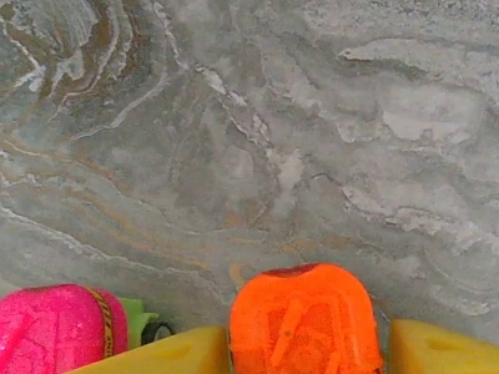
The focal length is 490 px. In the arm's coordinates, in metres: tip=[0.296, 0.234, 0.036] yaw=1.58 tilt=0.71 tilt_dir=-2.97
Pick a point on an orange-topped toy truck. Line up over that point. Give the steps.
Orange-topped toy truck: at (305, 362)
Where the gripper would land: (309, 346)
Gap right in the image: about 0.001 m
Gap up in the image: about 0.000 m
Image right, in the arm's axes = (cos(yaw), sin(yaw)) = (cos(1.58), sin(1.58)) = (-0.009, 1.000)
Image up, in the arm's axes = (-sin(yaw), cos(yaw)) = (-1.000, -0.009)
Move = gap right * image right + gap up * image up = 0.001 * (-0.009, 1.000) + 0.000 * (-1.000, -0.009) = (0.000, 0.001) m
Goal = tip + move = (0.296, 0.234) + (0.000, 0.001) = (0.296, 0.235) m
Length of the move = sqrt(0.000^2 + 0.001^2) = 0.001 m
Lined up to begin with (within 0.02 m)? 0.001 < 0.02, so yes
